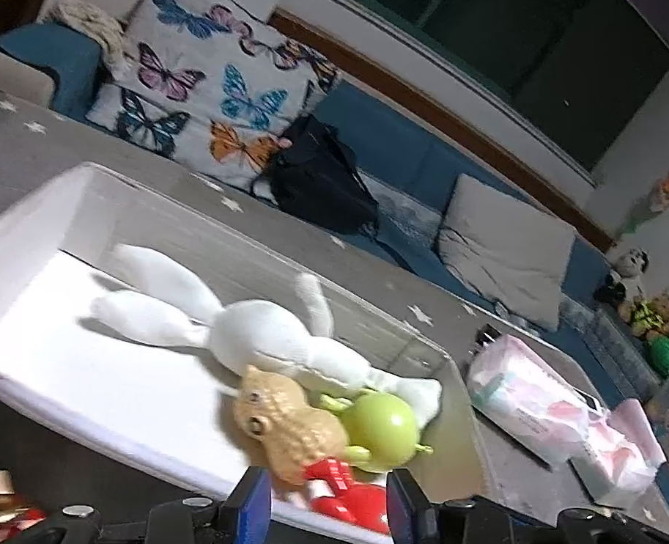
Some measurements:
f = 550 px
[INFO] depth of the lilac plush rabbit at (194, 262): Lilac plush rabbit not visible
[INFO] pixel of the tan peanut toy: (287, 420)
[INFO] far object point (121, 241) vs point (581, 303): Point (581, 303)
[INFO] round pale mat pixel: Round pale mat not found
